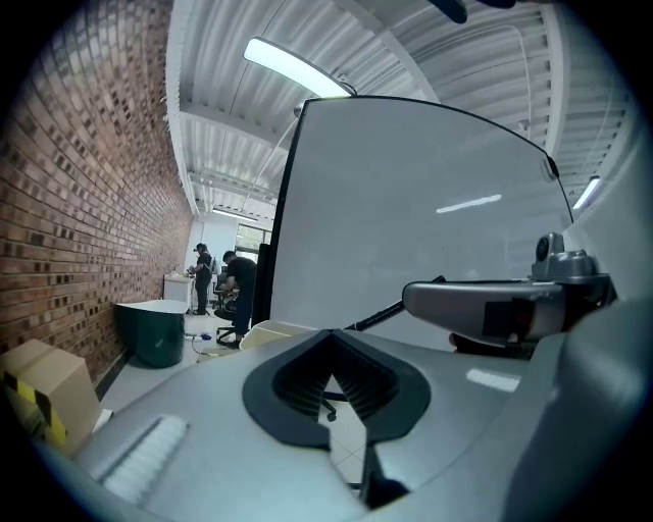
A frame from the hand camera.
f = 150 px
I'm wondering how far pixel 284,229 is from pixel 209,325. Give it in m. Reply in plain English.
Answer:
As the crow flies, pixel 209,325 to pixel 284,229 is 3.130 m.
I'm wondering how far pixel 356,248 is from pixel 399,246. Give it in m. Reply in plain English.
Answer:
As the crow flies, pixel 399,246 to pixel 356,248 is 0.087 m.
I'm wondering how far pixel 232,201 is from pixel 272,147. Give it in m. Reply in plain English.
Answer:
As the crow flies, pixel 272,147 to pixel 232,201 is 2.364 m.
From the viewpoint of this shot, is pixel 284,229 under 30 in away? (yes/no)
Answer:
Yes.
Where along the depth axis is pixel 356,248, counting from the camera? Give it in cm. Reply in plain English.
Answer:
From where the picture was taken, pixel 356,248 is about 30.6 cm away.
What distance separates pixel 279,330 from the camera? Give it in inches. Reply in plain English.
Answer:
Measured from the camera, pixel 279,330 is 11.3 in away.
